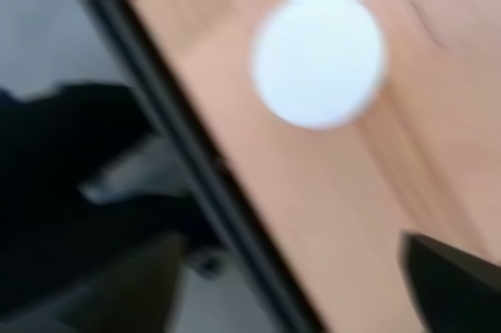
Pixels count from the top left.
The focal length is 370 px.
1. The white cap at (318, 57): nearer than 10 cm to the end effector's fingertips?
yes
